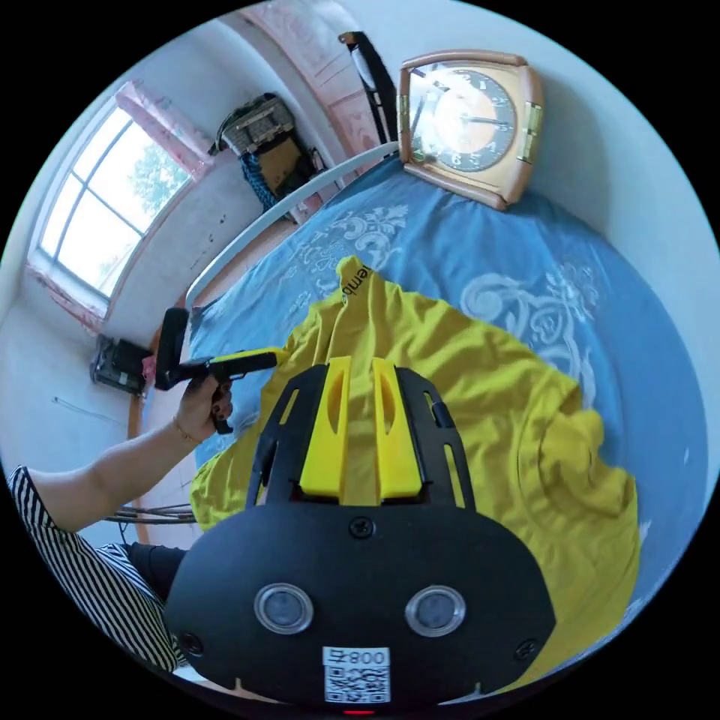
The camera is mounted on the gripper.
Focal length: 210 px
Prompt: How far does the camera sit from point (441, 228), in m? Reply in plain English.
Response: The camera is separated from point (441, 228) by 0.387 m.

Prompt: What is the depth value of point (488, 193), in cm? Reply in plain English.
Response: Along the camera's viewing axis, point (488, 193) is 36.1 cm out.

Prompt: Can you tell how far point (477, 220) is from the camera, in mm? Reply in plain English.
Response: The camera sees point (477, 220) at a depth of 368 mm.

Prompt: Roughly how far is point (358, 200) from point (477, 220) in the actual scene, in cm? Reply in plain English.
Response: The direct distance between point (358, 200) and point (477, 220) works out to 36.7 cm.

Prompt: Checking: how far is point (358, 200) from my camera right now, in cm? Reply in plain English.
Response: Relative to the camera, point (358, 200) sits at a depth of 53.5 cm.

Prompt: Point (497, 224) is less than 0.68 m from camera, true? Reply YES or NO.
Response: YES

